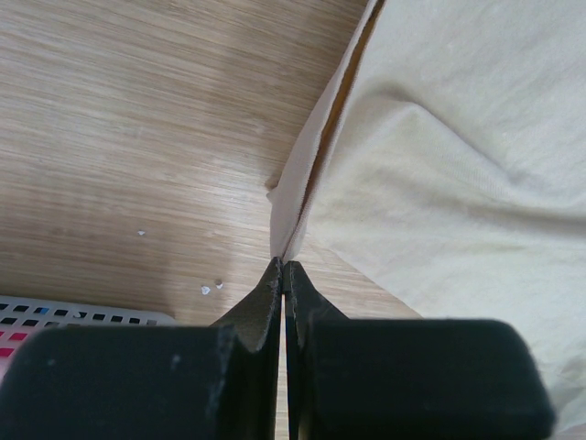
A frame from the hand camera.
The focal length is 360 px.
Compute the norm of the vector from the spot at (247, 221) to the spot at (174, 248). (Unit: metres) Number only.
0.050
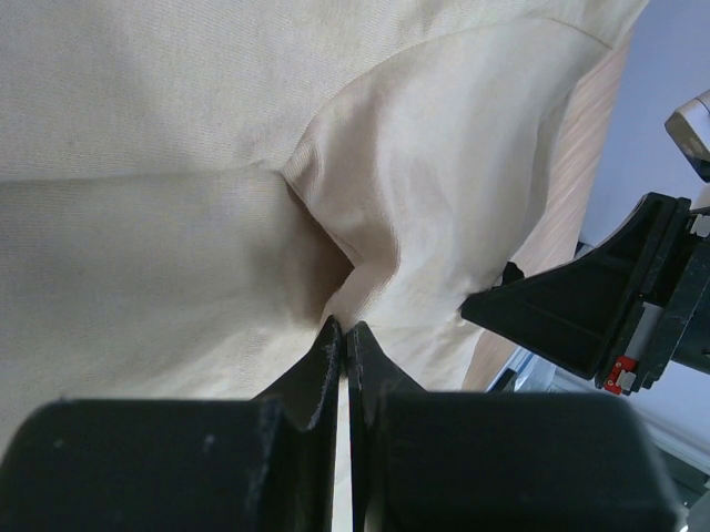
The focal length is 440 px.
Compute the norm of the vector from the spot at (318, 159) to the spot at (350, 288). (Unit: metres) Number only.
0.048
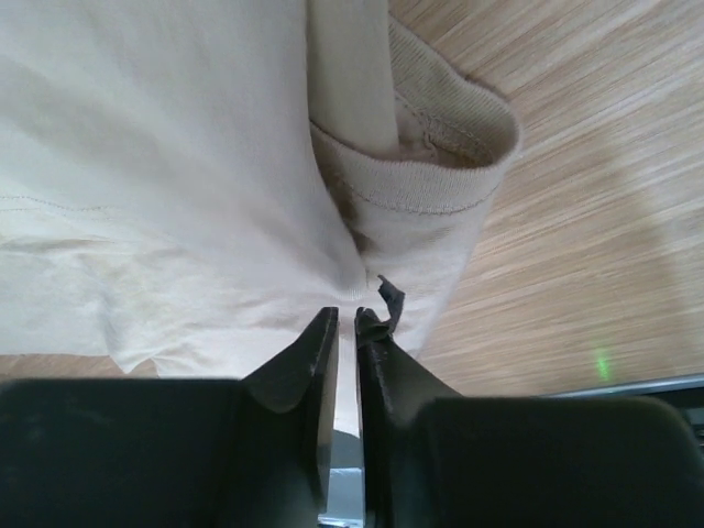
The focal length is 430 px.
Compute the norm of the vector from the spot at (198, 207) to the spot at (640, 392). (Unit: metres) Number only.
0.239
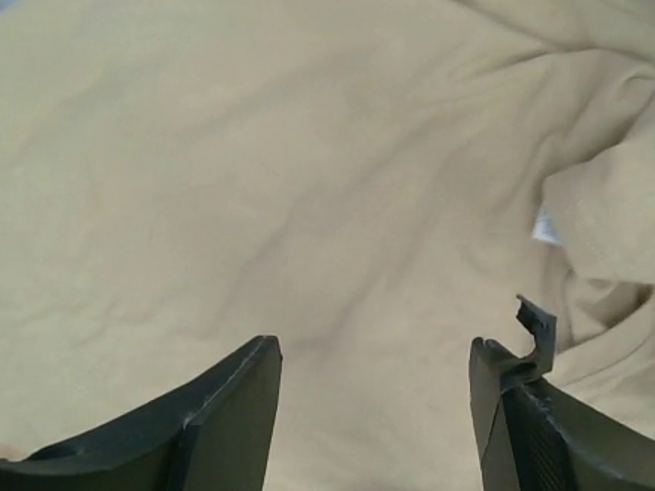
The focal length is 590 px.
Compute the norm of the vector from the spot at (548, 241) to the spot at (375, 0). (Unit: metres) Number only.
0.174
